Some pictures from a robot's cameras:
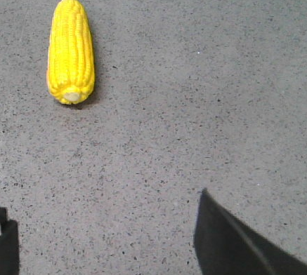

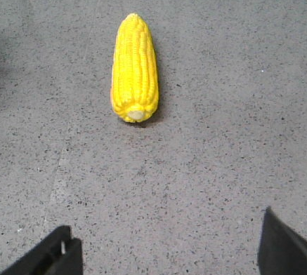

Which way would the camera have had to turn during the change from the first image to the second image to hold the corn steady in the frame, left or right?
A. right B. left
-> A.
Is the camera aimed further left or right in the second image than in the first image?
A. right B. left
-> B.
